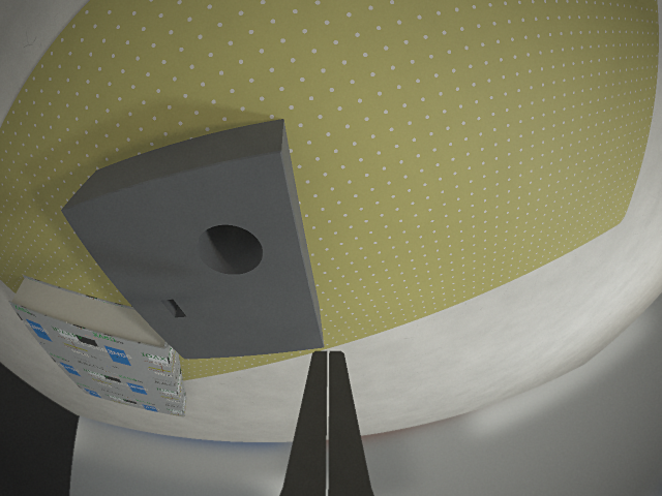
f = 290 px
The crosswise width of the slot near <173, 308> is 8 mm.
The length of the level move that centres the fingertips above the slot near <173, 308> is 76 mm.
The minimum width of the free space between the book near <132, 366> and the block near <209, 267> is 12 mm.
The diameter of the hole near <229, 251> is 27 mm.
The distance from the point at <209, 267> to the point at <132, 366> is 163 mm.
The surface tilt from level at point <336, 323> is 0 degrees.
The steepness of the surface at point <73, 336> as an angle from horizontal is 0 degrees.
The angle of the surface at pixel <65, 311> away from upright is 0 degrees.
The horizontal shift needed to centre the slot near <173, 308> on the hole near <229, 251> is 54 mm.
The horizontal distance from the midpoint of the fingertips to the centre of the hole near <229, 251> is 42 mm.
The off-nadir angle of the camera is 44 degrees.
